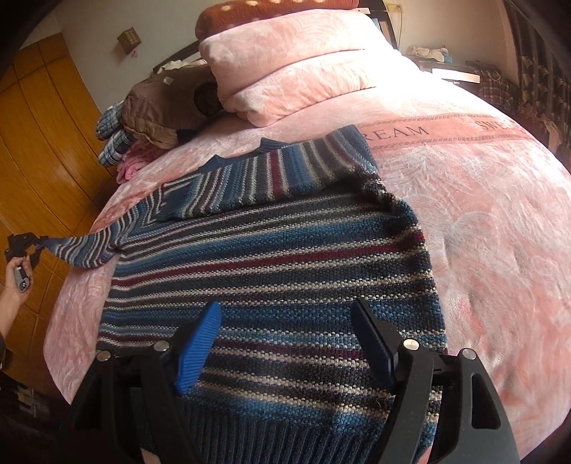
Along the viewing direction, how far away is the striped knit sweater at pixel (271, 271) (cm)? If something is missing from the image, reply 'null'.
approx. 24.4 centimeters
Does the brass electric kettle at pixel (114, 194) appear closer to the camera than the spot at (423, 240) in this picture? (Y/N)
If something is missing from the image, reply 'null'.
null
distance from camera to the spot at (454, 253) (cm)?
approx. 18.7 centimeters
